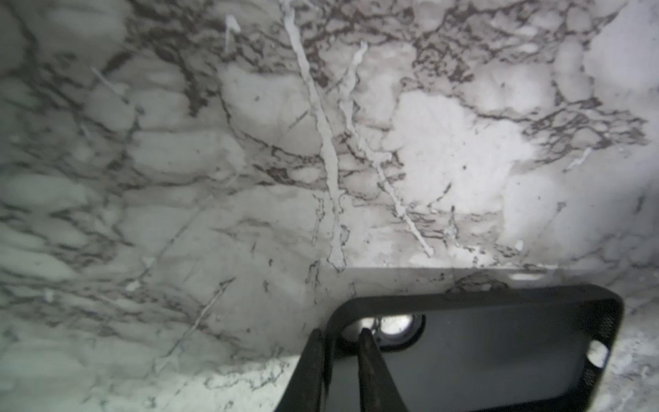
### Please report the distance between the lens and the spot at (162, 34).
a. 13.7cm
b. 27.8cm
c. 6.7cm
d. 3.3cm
c

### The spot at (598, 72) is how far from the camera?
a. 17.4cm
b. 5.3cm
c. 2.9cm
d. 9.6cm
d

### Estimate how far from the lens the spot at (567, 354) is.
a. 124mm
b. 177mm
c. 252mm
a

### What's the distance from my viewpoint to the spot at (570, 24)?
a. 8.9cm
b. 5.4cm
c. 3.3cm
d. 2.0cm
a

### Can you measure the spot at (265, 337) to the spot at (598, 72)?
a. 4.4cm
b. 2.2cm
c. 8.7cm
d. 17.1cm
d

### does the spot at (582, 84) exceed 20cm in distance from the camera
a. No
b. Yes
a

